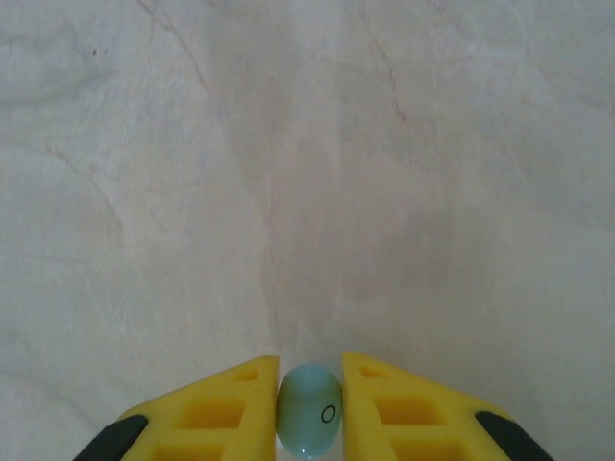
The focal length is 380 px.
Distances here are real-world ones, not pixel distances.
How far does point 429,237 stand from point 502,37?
0.178 ft

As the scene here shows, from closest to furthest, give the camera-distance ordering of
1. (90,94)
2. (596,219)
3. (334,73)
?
(596,219) < (334,73) < (90,94)

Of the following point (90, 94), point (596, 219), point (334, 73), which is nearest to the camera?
point (596, 219)

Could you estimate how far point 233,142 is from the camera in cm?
11.8

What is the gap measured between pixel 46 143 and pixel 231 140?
0.079 metres

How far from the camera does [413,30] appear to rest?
0.103 metres

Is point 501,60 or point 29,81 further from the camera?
point 29,81

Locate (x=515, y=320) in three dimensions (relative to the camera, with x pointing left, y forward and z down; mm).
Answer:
(-52, 92, 22)

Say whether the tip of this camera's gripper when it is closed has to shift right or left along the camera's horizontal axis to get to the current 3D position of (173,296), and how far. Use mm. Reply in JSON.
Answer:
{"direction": "left", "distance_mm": 43}

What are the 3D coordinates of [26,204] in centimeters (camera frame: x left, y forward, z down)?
(10.7, 14.4, -1.1)

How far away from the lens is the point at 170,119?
0.412ft

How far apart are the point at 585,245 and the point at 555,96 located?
3.7cm

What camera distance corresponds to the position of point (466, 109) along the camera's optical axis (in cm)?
9.7

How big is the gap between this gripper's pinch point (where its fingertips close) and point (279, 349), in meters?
0.019

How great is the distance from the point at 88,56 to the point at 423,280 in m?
0.141

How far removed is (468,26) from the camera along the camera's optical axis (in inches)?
3.87

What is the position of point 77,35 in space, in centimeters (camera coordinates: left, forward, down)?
(8.5, 14.0, -7.4)

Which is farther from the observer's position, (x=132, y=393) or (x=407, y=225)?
(x=132, y=393)

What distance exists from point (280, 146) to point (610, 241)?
8.7 cm

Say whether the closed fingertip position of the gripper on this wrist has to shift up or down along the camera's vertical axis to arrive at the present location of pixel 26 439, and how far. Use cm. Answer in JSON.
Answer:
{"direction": "down", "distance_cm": 4.2}

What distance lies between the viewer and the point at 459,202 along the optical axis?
97 mm

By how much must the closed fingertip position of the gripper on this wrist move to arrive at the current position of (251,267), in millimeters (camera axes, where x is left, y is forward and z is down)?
(17, 21, -24)

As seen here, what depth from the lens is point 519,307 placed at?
9.1 cm

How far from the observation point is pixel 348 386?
7.4 centimetres

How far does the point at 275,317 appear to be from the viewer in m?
0.111

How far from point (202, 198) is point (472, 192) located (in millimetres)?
79
